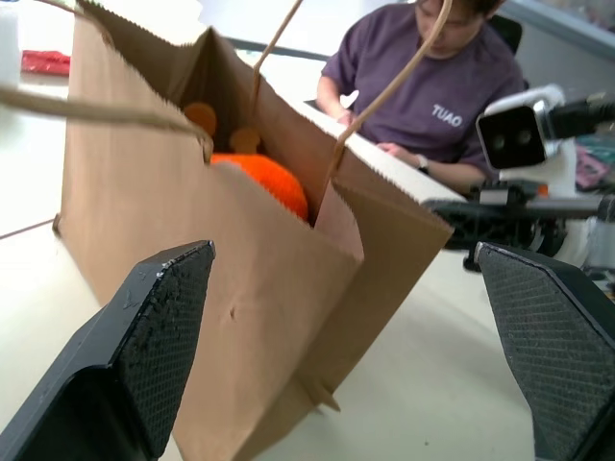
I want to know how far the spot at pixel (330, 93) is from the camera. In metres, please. Estimated at 1.075 metres.
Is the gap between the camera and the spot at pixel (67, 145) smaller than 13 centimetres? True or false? False
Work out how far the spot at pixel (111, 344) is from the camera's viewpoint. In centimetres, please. Somewhere near 5.7 centimetres.
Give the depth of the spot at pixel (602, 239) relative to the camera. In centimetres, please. It's about 25.1 centimetres away.
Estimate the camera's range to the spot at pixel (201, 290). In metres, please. 0.092 metres from the camera.
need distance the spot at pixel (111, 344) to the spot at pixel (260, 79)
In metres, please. Around 0.183 metres.
